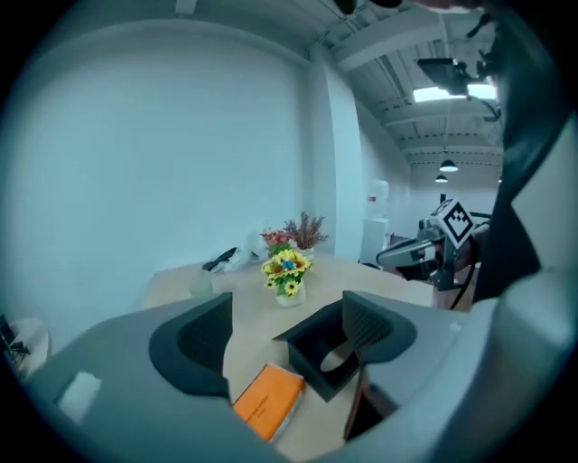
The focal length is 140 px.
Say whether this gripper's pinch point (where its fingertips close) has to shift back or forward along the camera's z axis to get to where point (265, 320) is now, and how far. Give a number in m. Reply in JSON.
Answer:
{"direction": "forward", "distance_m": 0.266}

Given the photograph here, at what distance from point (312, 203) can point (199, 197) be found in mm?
944

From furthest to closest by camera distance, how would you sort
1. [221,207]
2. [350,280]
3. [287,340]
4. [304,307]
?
[221,207] → [350,280] → [304,307] → [287,340]

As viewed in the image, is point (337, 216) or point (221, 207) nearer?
point (221, 207)

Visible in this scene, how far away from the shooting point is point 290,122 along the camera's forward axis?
3.288ft

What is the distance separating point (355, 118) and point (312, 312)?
71.82 inches

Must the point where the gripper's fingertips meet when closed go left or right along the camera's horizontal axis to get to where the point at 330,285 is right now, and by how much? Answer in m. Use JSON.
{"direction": "right", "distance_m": 0.167}

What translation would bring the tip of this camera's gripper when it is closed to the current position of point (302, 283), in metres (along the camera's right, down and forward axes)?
(0.039, 0.133, 0.341)

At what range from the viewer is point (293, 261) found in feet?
1.489

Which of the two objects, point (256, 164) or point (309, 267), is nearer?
point (309, 267)

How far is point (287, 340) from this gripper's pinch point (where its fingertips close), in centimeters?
20.0

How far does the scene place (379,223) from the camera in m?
1.448

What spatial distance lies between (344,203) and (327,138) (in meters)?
0.610

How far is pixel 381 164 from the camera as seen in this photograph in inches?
84.24

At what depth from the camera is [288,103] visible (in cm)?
95.4

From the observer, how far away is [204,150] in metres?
0.697

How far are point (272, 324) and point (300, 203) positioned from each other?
0.995 m

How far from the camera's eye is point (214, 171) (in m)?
0.760

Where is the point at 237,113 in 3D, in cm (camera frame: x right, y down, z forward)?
(-36.0, -81.5, 74.8)

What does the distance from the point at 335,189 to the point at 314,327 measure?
1074 millimetres

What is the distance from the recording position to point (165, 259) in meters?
0.660

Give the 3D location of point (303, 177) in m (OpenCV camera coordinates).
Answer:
(0.138, -0.471, 1.179)

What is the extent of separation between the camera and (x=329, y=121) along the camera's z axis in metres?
0.996

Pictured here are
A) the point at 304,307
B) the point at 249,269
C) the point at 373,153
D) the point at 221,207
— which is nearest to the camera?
the point at 304,307

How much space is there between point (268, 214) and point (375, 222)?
50.58 inches

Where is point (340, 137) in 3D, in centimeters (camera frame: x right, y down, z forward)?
(48.0, -84.3, 106.5)

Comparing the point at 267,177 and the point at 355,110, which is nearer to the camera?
the point at 267,177
